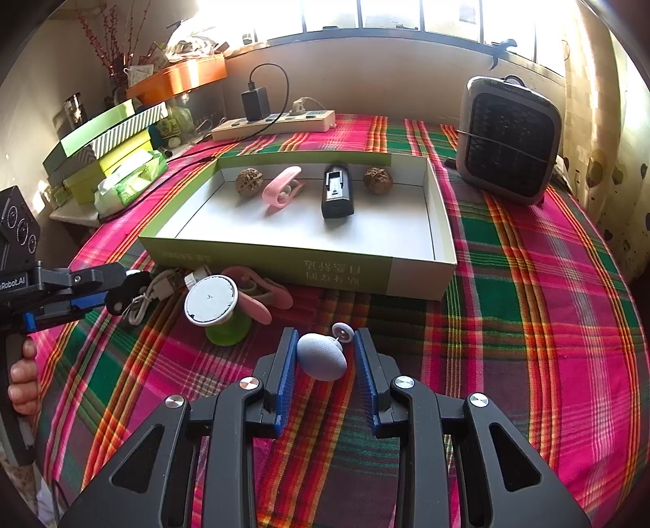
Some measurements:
> To grasp the brown wicker ball at (378,180), what opening width is needed (inches)? Digits only.
1.1
> Checking: how far is the small grey heater from my camera right now (inches)? Digits only.
6.5
> When you look at this photo, can you tell me which of the two, the brown wicker ball at (378,180) or the shallow green-and-white box, is positioned farther away from the camera that took it?
brown wicker ball
